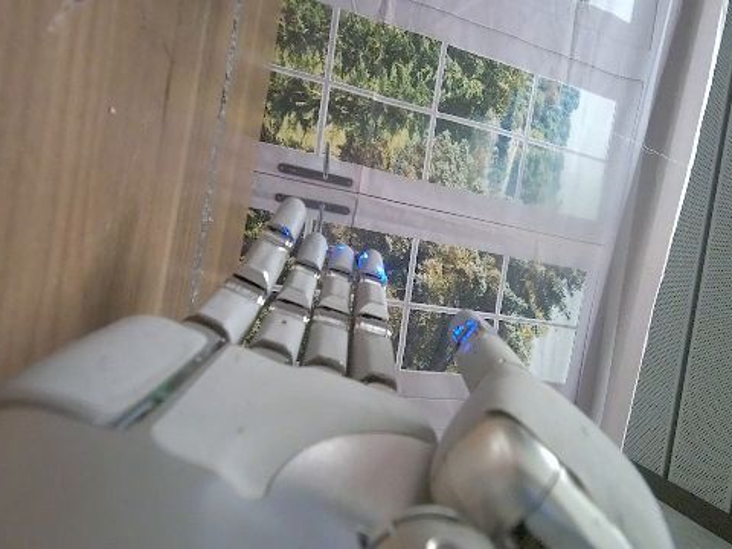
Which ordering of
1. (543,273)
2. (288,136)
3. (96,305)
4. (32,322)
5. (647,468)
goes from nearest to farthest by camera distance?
(32,322)
(96,305)
(288,136)
(543,273)
(647,468)

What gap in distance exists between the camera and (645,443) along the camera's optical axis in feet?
4.157

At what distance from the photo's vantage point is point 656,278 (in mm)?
721

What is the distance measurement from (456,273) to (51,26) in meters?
0.613

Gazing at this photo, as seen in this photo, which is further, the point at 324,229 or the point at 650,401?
the point at 650,401

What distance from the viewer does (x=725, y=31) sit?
1.279 meters

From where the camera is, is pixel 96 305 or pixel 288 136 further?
pixel 288 136

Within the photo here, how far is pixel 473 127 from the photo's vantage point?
64.3 cm

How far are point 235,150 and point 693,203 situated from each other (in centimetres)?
165.8

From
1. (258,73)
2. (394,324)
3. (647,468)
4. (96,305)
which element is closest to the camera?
(96,305)

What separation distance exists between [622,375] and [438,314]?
0.455m

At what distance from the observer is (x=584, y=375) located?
729 mm

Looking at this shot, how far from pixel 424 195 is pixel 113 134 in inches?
21.05

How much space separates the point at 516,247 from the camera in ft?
2.220

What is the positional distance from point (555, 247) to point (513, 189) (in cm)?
14.8

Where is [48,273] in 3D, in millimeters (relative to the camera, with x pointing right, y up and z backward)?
(-107, 0, -119)

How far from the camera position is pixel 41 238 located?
0.114 m

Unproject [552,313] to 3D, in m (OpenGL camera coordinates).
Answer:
(0.395, -0.077, -0.703)

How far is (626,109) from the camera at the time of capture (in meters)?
0.706

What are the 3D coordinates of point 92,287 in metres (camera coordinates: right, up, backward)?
(-0.114, -0.005, -0.147)

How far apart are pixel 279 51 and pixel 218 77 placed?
34.4 centimetres

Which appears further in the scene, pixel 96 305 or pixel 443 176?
pixel 443 176

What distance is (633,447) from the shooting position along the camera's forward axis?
1.303m
